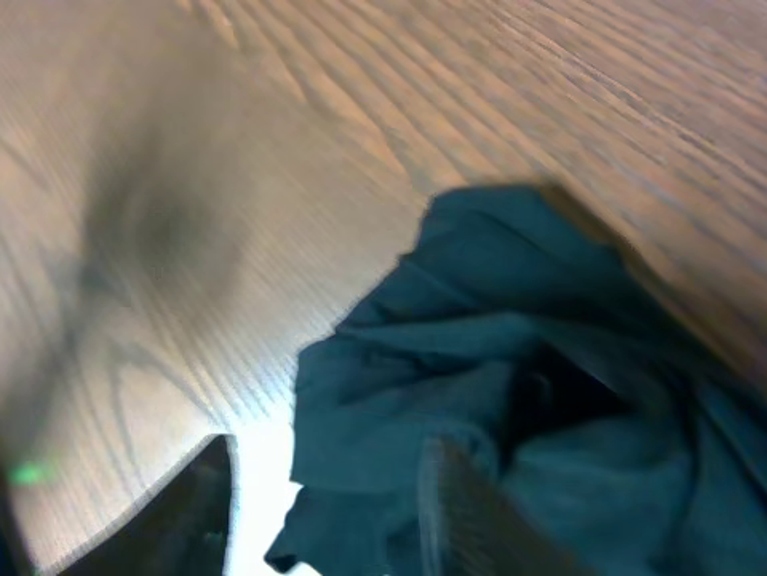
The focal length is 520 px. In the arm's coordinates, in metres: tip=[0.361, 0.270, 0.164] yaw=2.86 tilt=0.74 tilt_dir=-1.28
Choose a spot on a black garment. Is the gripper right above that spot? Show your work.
Black garment: at (507, 354)
Where the gripper would land: (472, 422)
Error right in the picture: about 0.014 m
Error up in the picture: about 0.028 m
Picture right, in the arm's axes = (cos(yaw), sin(yaw)) = (cos(2.86), sin(2.86)) = (-0.961, 0.278)
Picture up, in the arm's axes = (-sin(yaw), cos(yaw)) = (-0.278, -0.961)
Move = error right * picture right + error up * picture up = 0.014 * (-0.961, 0.278) + 0.028 * (-0.278, -0.961) = (-0.021, -0.023) m
Goal = tip + move = (0.361, 0.270) + (-0.021, -0.023) = (0.340, 0.247) m
Distance to move = sqrt((-0.021)^2 + (-0.023)^2) = 0.031 m
Lined up (within 0.02 m)? 0.031 >= 0.02, so no
